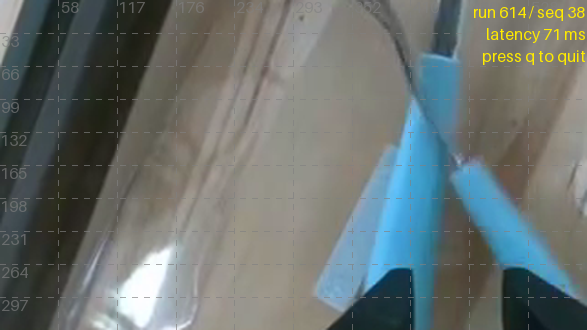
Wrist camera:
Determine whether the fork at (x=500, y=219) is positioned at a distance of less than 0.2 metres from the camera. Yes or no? yes
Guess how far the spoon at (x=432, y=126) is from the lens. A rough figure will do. ~0.11 metres
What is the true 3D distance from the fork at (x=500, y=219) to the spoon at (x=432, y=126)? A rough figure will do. ~0.02 metres
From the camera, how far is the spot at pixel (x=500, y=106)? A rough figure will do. ~0.12 metres
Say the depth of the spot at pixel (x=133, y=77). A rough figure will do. ~0.14 metres
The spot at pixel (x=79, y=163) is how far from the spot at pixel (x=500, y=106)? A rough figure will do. ~0.10 metres
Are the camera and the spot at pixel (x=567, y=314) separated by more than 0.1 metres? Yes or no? no
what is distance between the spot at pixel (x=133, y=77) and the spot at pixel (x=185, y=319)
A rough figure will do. ~0.06 metres
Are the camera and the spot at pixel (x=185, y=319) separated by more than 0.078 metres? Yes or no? yes
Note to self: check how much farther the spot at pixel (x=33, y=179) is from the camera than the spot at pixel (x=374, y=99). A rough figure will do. ~0.02 metres
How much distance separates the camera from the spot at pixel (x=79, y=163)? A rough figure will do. ~0.15 metres
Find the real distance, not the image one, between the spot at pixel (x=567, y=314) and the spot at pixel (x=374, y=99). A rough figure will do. ~0.06 metres
